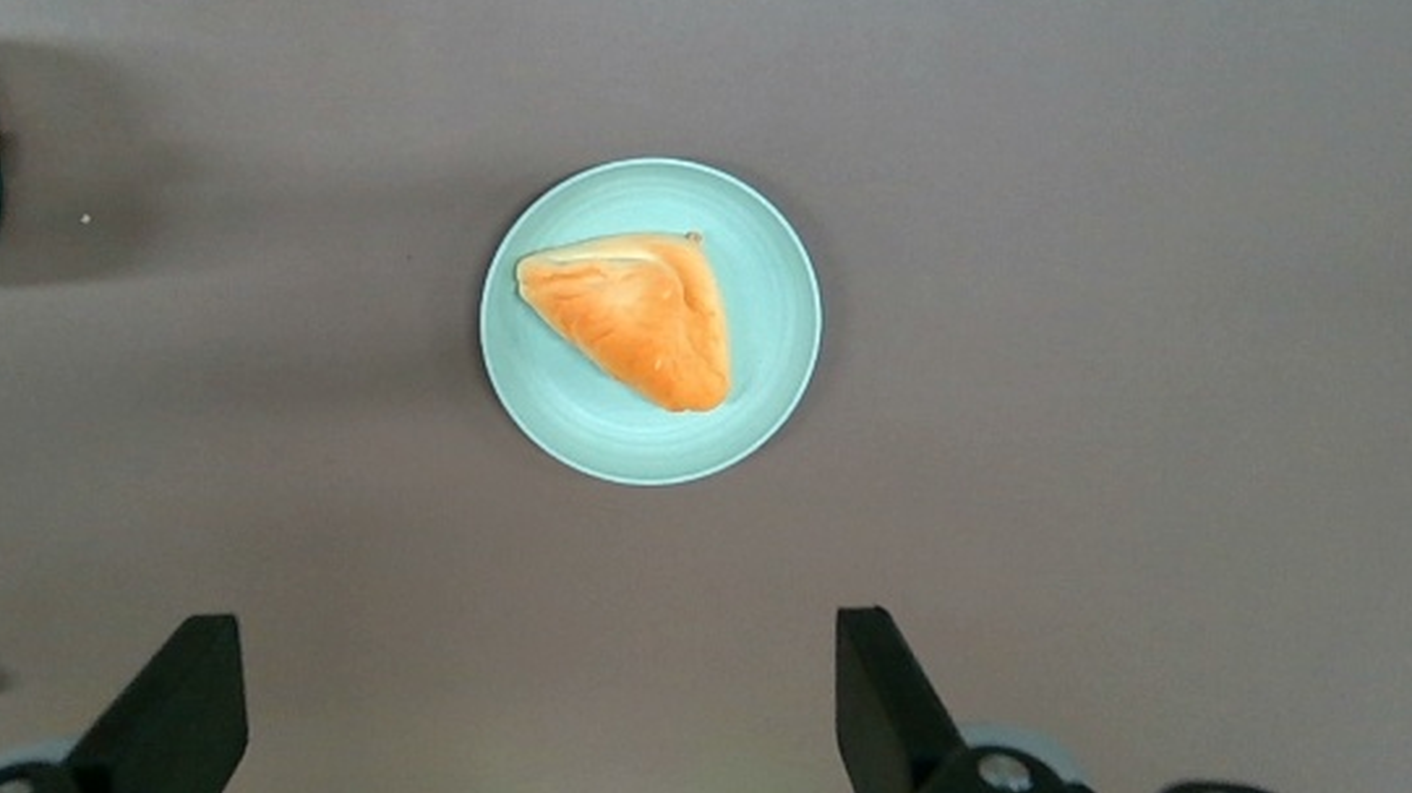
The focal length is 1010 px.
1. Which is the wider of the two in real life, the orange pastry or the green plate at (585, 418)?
the green plate
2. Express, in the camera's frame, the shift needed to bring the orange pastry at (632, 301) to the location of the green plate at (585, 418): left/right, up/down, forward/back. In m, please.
0.028 meters left; 0.074 meters down; 0.048 meters forward
